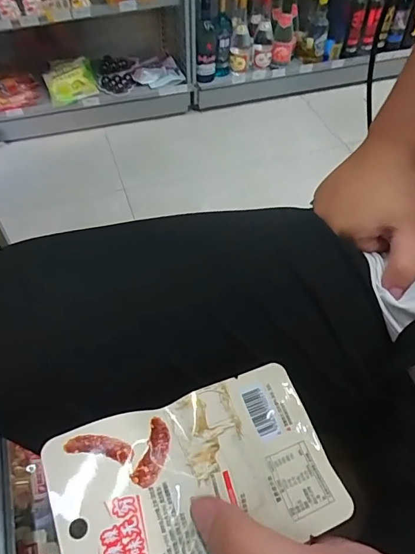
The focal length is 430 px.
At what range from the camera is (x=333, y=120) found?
5.673ft

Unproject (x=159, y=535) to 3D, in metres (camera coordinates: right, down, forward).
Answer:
(-0.022, 0.117, 0.192)

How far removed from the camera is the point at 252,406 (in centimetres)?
24.8

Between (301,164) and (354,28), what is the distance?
53.5 cm

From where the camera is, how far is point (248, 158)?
1722 mm

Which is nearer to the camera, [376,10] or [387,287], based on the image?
[387,287]

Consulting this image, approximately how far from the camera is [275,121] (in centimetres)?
171.5

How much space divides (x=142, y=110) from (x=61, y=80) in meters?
0.310

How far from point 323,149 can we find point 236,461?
5.598ft

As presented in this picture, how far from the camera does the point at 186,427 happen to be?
22.8 cm

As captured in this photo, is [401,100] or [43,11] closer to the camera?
[401,100]

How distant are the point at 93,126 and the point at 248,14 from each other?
72.2 centimetres

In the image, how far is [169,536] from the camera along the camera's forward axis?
0.194 meters

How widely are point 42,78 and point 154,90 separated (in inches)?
16.32

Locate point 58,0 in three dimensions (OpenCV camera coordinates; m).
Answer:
(-0.451, -0.835, 1.275)

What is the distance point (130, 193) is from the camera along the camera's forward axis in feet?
4.761

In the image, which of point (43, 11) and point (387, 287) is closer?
point (387, 287)

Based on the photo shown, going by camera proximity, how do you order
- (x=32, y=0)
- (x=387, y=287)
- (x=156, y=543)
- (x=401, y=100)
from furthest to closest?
(x=32, y=0), (x=401, y=100), (x=387, y=287), (x=156, y=543)

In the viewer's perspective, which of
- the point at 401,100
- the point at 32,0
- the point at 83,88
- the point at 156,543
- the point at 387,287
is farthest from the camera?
the point at 83,88

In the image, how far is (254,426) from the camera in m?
0.241

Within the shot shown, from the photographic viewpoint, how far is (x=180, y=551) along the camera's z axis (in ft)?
0.628

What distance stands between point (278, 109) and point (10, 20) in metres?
0.992

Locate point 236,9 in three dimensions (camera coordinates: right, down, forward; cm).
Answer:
(10.4, -96.6, 153.2)
